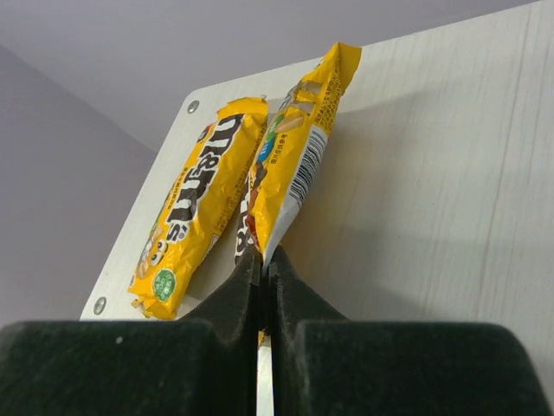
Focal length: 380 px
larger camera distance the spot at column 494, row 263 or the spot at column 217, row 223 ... the spot at column 217, row 223
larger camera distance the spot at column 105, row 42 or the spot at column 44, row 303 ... the spot at column 44, row 303
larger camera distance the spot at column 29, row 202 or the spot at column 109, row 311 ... the spot at column 29, row 202
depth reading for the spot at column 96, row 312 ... 24.1 cm
